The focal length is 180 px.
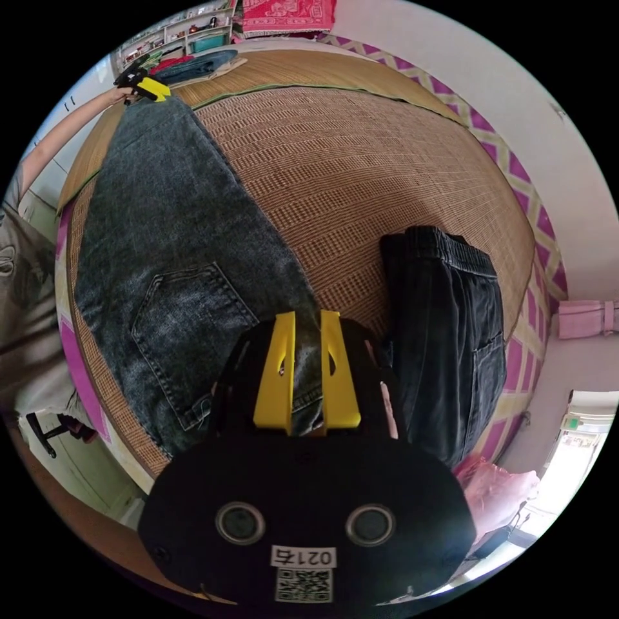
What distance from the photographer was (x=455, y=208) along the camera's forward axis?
32.1 centimetres

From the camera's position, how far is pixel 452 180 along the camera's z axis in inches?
13.65
